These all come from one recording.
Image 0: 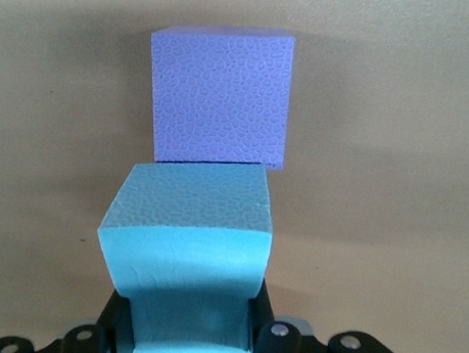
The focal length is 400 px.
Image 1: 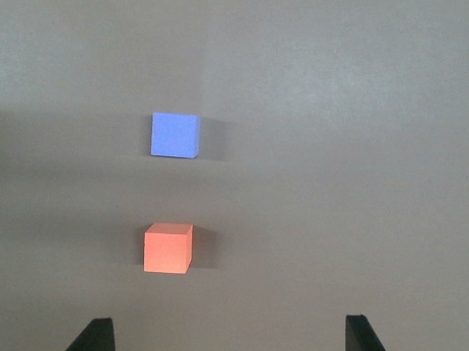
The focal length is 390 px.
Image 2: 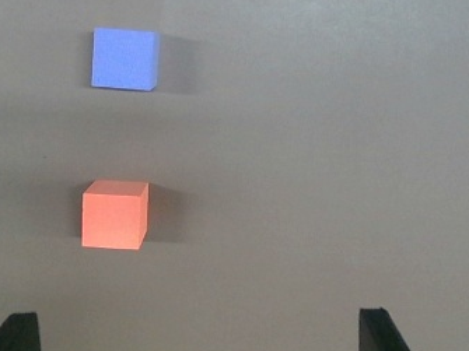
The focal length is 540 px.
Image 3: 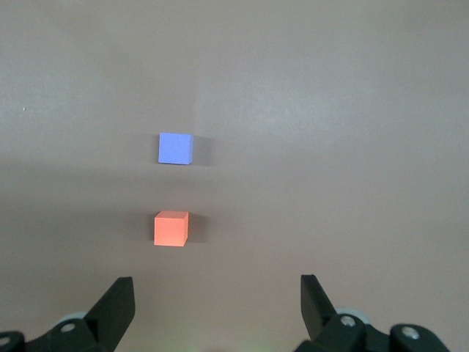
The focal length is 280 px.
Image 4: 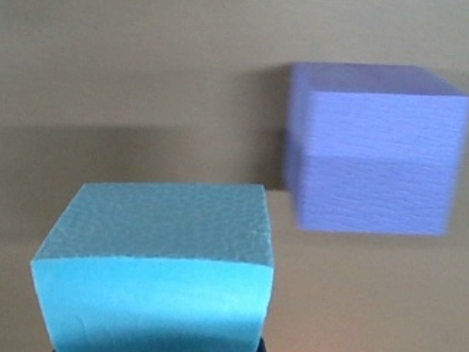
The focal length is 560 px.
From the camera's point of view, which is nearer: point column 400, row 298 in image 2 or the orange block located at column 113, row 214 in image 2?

The orange block located at column 113, row 214 in image 2

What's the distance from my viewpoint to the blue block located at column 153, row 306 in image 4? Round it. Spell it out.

Thirteen centimetres

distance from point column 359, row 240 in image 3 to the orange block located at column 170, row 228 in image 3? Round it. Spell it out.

Forty-four centimetres

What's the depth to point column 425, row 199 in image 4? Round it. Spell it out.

Twenty-three centimetres

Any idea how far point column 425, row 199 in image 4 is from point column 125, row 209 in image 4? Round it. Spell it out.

Thirteen centimetres

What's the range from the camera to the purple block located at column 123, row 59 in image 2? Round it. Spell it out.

Fifty-four centimetres

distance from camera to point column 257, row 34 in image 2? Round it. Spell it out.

Sixty centimetres

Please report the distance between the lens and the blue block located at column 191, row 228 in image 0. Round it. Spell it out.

Twelve centimetres

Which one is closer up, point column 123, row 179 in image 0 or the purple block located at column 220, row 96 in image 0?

The purple block located at column 220, row 96 in image 0

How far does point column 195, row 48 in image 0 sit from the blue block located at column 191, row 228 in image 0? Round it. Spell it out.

Eight centimetres

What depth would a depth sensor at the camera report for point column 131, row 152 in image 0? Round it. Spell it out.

Twenty-five centimetres

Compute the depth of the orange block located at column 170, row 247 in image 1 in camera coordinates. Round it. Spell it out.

Fifty-eight centimetres

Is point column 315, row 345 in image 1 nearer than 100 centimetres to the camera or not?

Yes

